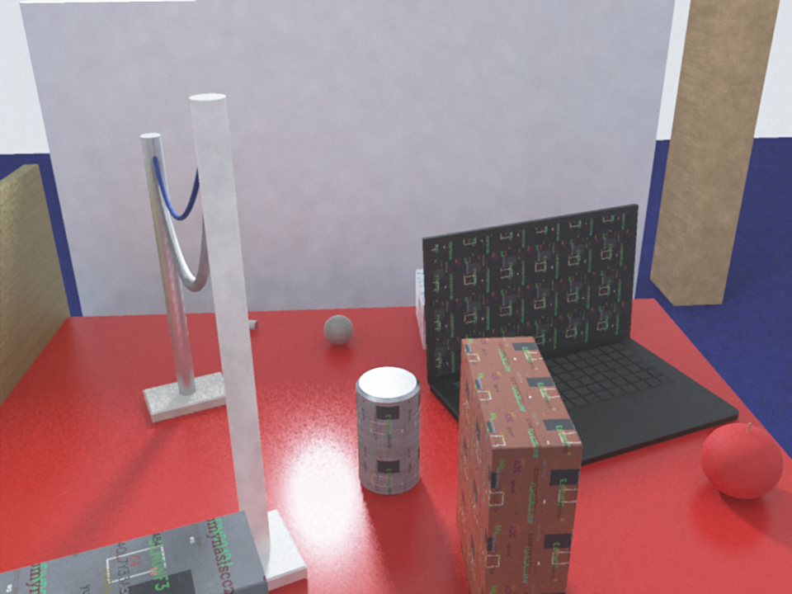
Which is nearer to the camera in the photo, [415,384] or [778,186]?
[415,384]

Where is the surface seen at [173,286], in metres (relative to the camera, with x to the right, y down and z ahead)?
(-0.261, -0.012, 0.889)

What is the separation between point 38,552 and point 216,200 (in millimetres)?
418

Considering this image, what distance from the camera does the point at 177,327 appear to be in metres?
0.911

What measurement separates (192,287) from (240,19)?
0.562m

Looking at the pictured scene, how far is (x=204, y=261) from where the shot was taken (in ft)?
2.165

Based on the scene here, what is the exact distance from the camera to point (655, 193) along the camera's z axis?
13.796 ft

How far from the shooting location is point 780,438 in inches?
84.01

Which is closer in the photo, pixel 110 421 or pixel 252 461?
pixel 252 461

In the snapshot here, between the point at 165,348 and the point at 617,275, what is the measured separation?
25.51 inches

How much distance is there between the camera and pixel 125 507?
78.6 cm

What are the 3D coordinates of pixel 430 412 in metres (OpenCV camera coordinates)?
(0.042, 0.143, 0.941)

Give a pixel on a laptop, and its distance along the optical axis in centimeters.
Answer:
[568, 322], 103.8 centimeters

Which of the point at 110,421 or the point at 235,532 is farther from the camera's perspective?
the point at 110,421

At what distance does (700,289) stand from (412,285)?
6.318 ft

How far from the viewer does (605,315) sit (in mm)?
1059

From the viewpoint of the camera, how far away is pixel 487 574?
57.7cm

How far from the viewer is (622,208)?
1.015 meters

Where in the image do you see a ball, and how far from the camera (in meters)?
(338,330), 1.075 meters
